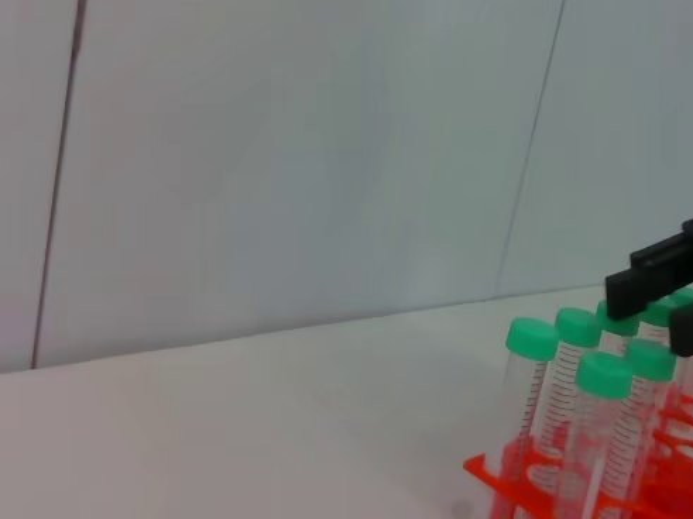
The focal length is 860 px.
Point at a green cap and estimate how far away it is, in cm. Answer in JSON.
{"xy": [603, 374], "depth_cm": 32.4}
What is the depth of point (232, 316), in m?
0.57
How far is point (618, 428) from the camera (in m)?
0.35
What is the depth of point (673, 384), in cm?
47.1
